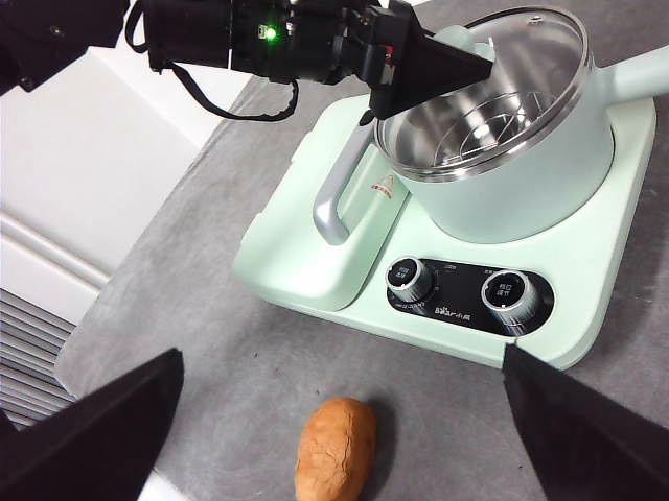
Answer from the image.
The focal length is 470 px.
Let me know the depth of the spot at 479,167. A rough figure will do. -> 30 centimetres
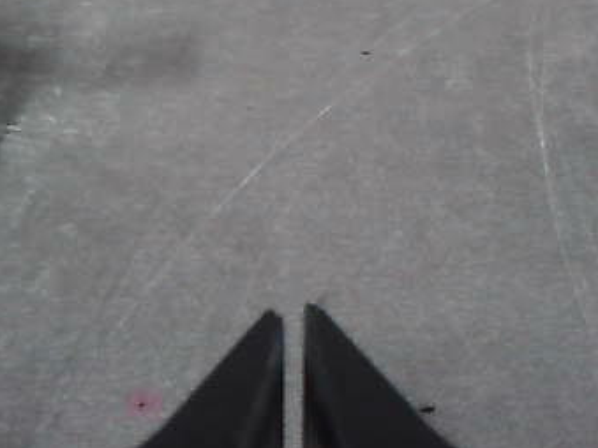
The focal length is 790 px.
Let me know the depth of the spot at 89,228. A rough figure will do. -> 32 centimetres
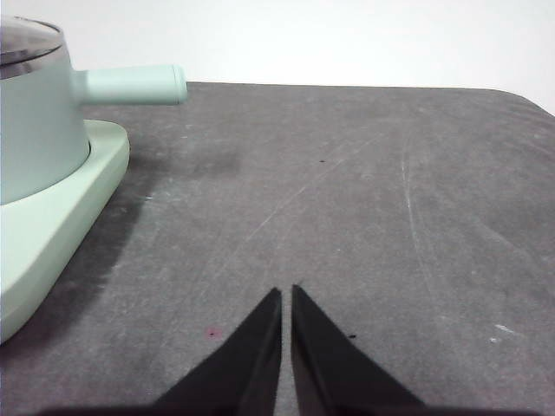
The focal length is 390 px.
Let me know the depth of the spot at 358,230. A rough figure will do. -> 35 centimetres
